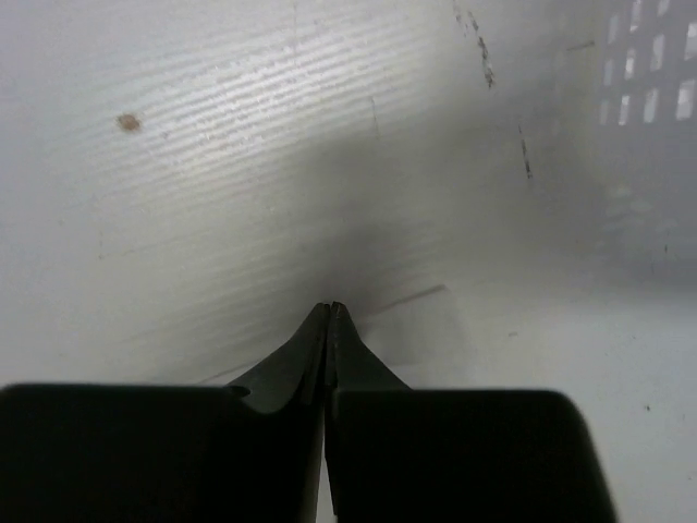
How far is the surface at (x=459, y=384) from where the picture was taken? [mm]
160 mm.
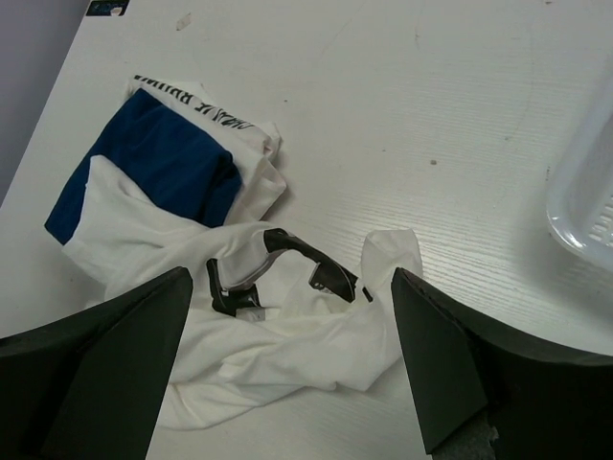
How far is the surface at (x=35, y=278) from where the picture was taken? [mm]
588 mm.
